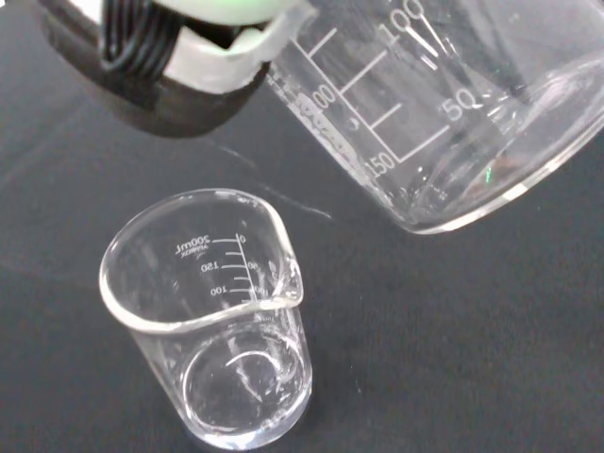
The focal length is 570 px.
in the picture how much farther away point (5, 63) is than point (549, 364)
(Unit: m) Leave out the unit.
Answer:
0.310
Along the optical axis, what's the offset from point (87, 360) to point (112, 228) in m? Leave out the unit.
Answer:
0.074
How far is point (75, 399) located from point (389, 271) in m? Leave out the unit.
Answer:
0.180
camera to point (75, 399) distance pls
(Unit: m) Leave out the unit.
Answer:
0.296
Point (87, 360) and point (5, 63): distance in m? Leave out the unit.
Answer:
0.407
